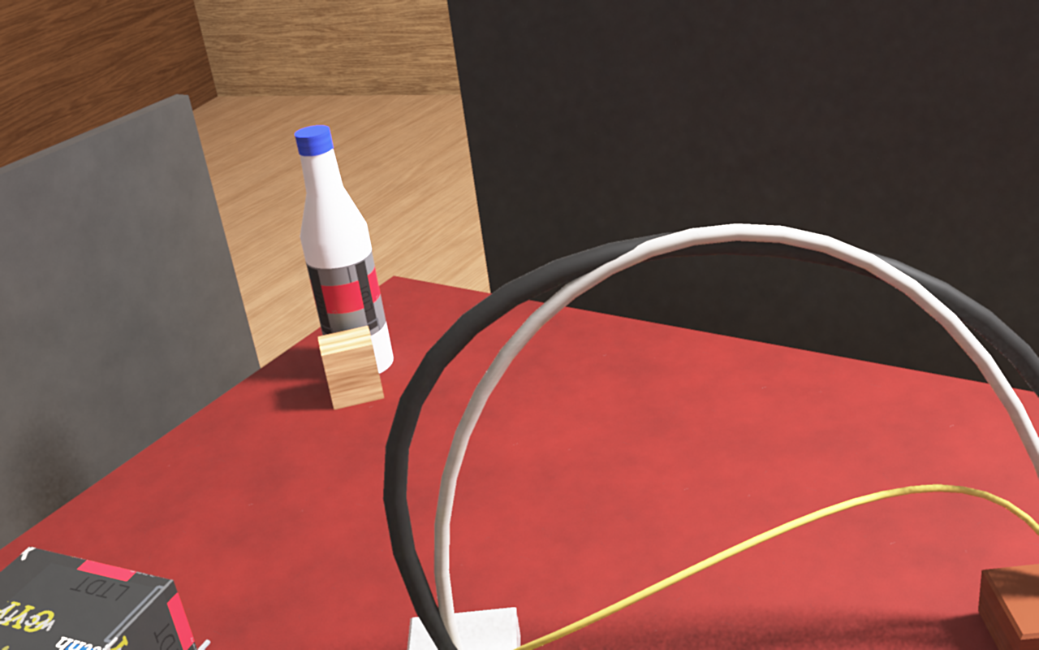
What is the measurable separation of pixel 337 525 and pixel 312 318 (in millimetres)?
2049

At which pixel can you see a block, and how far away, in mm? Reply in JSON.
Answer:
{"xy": [351, 367], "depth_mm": 999}

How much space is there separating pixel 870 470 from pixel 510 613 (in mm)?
304

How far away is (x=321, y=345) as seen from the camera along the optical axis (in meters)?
1.003

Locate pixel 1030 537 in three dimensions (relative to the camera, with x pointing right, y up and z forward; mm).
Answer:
(342, -142, 760)

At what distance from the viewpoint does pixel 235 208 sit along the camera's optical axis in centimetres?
363.1

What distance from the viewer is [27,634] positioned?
513 mm

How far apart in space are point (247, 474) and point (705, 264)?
55.8 cm

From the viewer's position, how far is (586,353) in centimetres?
104.8

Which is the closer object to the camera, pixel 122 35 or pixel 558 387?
pixel 558 387

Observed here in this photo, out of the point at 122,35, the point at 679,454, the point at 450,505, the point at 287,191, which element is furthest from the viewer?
the point at 122,35

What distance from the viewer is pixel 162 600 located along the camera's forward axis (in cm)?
53.0

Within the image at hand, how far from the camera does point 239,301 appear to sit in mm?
1434

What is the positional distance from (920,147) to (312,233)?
0.563 m

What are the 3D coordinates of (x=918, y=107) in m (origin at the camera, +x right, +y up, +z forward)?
(0.364, 0.198, 1.038)

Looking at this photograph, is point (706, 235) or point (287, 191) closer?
point (706, 235)

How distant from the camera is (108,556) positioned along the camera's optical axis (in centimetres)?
86.4

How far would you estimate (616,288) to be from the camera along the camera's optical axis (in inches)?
52.16
